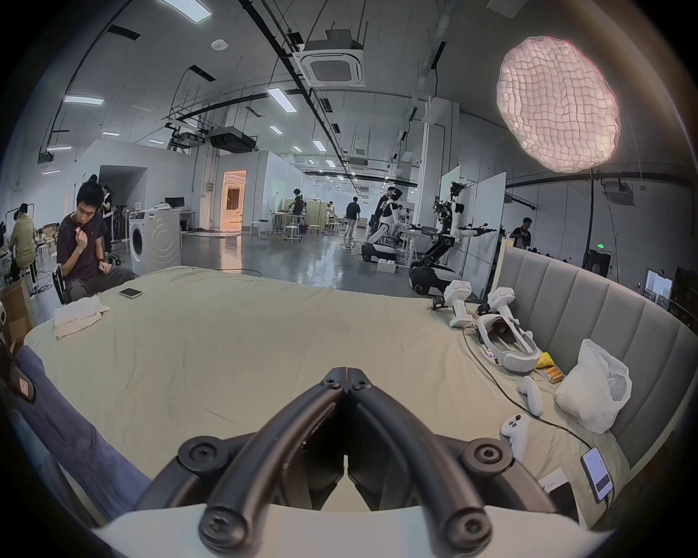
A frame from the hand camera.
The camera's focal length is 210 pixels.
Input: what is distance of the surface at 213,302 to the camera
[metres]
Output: ~0.69 m.
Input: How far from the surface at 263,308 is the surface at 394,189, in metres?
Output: ~3.85 m.
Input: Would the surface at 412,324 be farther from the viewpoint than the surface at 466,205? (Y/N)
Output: N.
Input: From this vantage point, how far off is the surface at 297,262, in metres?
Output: ~3.57 m.
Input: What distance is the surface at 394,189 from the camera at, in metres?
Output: ~3.83 m.
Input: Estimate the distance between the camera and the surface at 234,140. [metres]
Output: ~4.93 m.
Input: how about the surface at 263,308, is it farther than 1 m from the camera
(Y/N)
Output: N.
